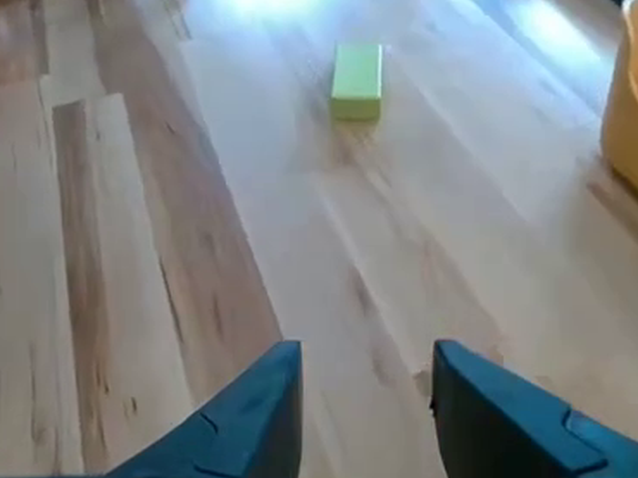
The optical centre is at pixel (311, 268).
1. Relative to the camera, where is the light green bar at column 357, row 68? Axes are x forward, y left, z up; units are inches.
(13.7, -0.9, 4.9)
